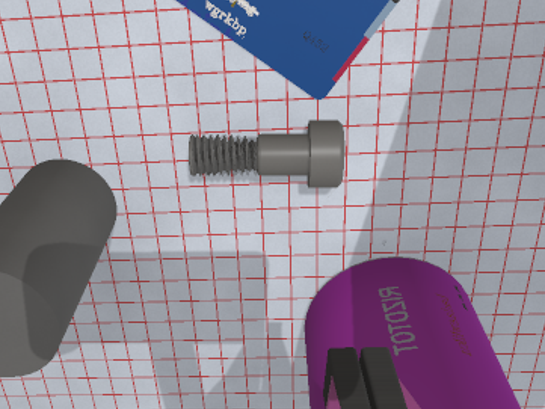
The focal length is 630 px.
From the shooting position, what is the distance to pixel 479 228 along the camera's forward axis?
264 mm

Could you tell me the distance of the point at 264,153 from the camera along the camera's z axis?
0.749 ft

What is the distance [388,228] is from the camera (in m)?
0.264

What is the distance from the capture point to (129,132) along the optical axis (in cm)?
24.5

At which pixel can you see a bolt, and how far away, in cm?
(275,154), 22.8 cm

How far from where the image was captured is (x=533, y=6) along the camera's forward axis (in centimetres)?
22.6

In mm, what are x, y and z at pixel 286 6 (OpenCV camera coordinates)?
(4, -68, 224)

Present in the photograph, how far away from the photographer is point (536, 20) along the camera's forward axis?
0.749ft

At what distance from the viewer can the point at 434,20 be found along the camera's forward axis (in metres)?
0.228

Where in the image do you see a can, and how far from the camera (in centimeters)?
(438, 379), 19.7 centimeters

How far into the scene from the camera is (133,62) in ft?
0.765

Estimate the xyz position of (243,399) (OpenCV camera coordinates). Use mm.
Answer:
(-14, 98, 307)

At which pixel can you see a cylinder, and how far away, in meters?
(23, 272), 0.180 meters
